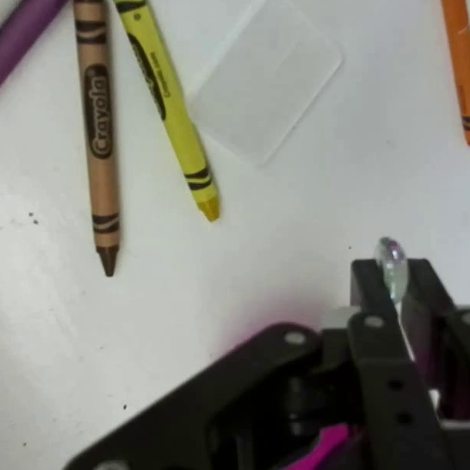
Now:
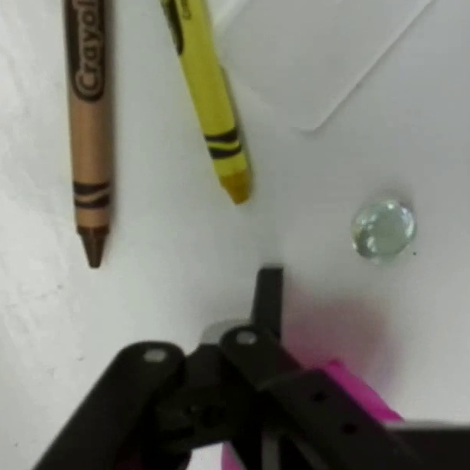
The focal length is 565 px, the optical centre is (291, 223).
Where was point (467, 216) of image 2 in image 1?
[387, 216]
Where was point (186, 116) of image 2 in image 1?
[171, 162]
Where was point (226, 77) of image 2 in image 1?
[197, 132]
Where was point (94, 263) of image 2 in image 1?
[109, 273]
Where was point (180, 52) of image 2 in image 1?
[163, 118]
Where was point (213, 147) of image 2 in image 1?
[191, 182]
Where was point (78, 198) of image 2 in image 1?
[96, 226]
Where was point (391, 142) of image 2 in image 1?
[322, 167]
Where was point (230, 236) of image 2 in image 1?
[209, 246]
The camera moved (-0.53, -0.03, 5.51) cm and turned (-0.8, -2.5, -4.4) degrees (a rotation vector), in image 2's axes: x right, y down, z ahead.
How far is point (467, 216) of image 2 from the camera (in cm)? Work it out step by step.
Match in image 1: (387, 216)
Lens distortion: small
Without the rotation = (387, 216) rotated by (0.8, 2.5, 4.4) degrees = (413, 216)
Parallax in x = 413 − 467 = -54 px
Pixels from centre = 413 − 291 = 122 px
Depth = (focal length × move right − pixels from centre × move ahead) ÷ parallax = (565 × (-0.53) − 122 × 5.51) ÷ (-54) = (-299.45 − 672.22) ÷ (-54) = -971.67 ÷ (-54) = 18.0 cm
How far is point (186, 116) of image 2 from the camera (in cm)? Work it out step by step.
Match in image 1: (171, 162)
Lens distortion: small
Without the rotation = (171, 162) rotated by (0.8, 2.5, 4.4) degrees = (202, 147)
Parallax in y = 147 − 116 = 31 px
Pixels from centre = 147 − 223 = -76 px
Depth = (focal length × move down − pixels from centre × move ahead) ÷ parallax = (565 × (-0.03) − (-76) × 5.51) ÷ 31 = (-16.95 − (-418.76)) ÷ 31 = 401.81 ÷ 31 = 13.0 cm
